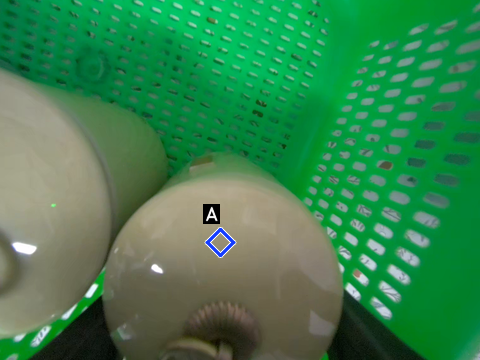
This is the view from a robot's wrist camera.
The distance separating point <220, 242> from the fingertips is 5 centimeters.
